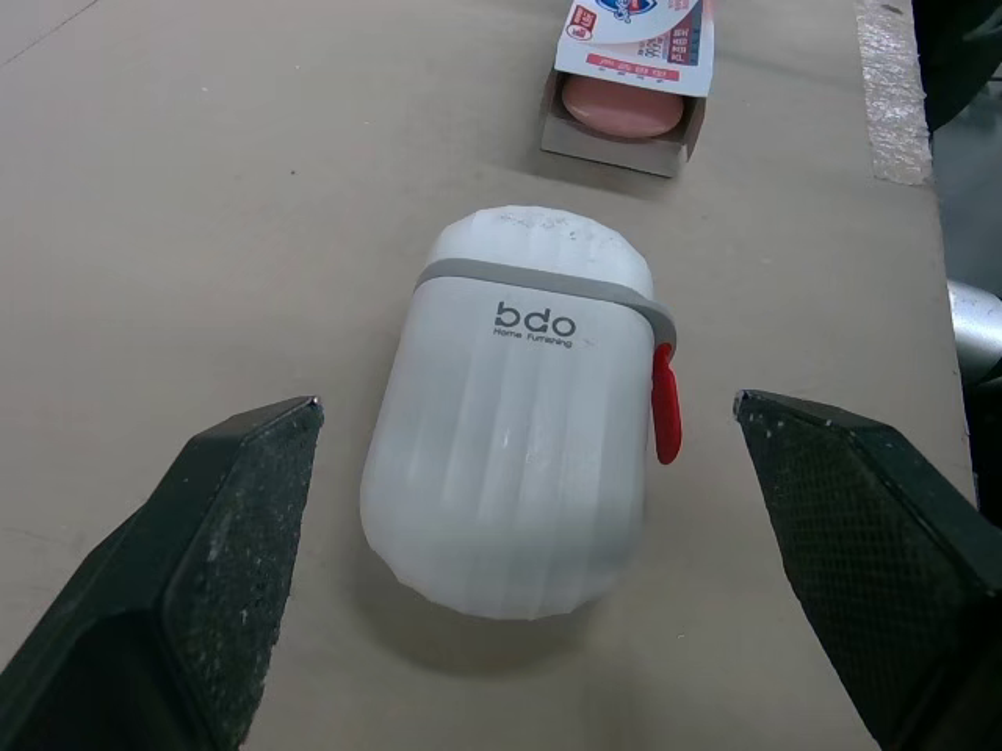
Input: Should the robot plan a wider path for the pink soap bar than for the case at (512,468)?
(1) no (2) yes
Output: 1
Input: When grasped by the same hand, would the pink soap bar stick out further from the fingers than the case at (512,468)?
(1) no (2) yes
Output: 1
